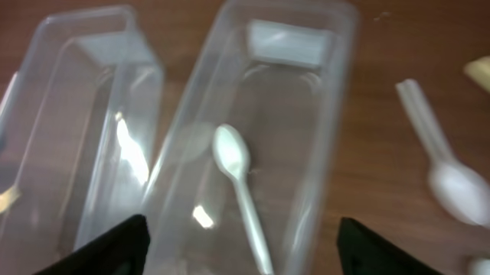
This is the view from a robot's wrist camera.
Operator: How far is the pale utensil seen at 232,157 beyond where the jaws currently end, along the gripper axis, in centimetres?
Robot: Roughly 17.9 centimetres.
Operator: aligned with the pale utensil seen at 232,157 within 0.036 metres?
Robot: Nope.
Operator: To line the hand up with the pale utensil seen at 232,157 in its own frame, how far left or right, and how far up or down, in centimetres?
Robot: 1.3 centimetres to the left, then 7.0 centimetres down.
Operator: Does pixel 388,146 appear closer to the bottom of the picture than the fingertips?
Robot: Nope.
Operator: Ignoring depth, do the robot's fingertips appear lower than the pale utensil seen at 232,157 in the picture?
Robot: Yep.
